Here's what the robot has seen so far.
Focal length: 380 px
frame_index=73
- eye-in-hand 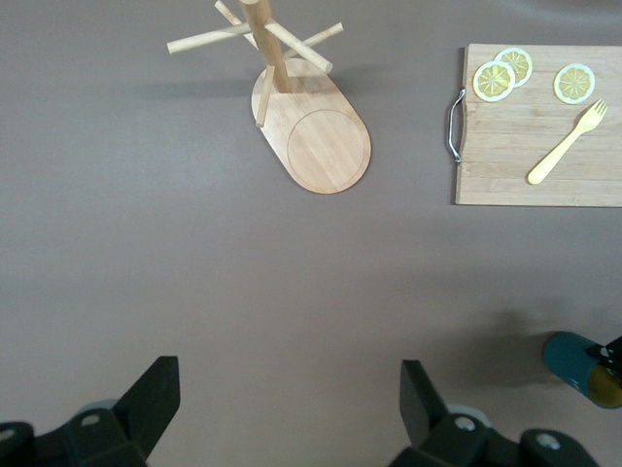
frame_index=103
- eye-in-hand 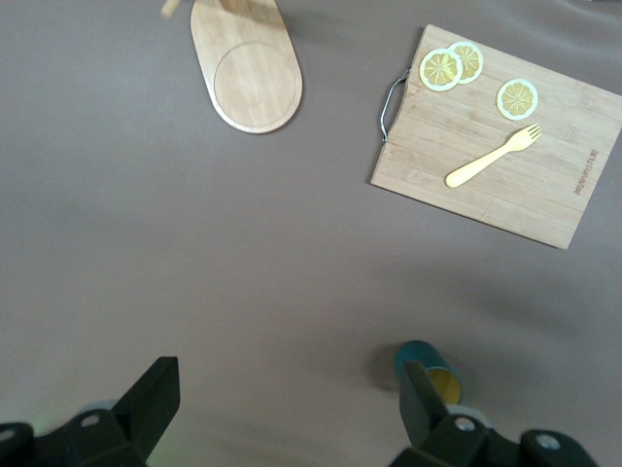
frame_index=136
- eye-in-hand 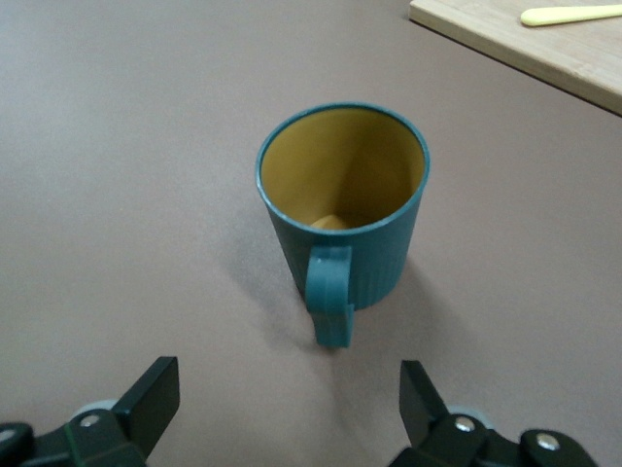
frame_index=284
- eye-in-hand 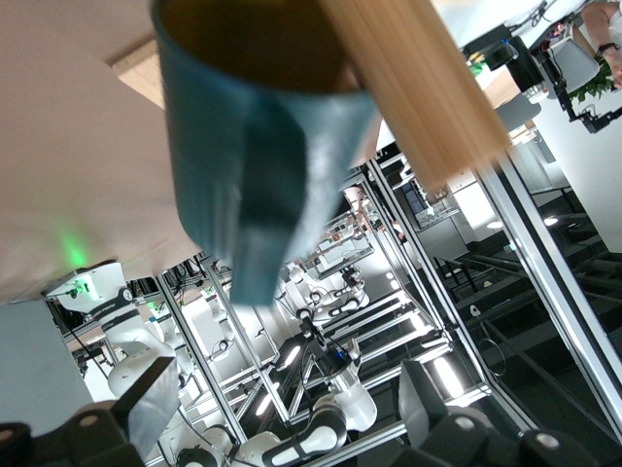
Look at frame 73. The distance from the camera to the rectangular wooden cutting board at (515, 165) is 23 in.
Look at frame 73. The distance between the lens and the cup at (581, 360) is 21 in.
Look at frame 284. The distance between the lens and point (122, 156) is 24 in.
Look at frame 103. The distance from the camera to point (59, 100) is 22 in.
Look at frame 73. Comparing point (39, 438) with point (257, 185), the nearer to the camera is point (39, 438).
